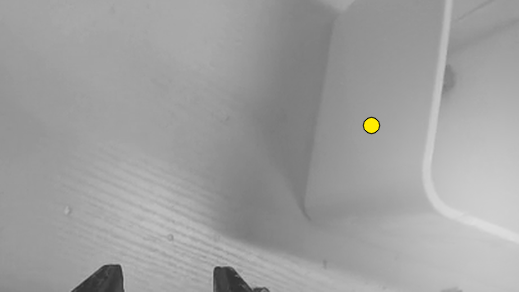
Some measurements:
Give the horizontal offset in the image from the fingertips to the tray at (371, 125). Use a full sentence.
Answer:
To be in line with the tray at (371, 125), the fingertips should slide 8.4 cm right.
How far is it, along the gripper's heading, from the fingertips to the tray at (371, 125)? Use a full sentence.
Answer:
The axial distance from the jaws to the tray at (371, 125) is 8.9 cm.
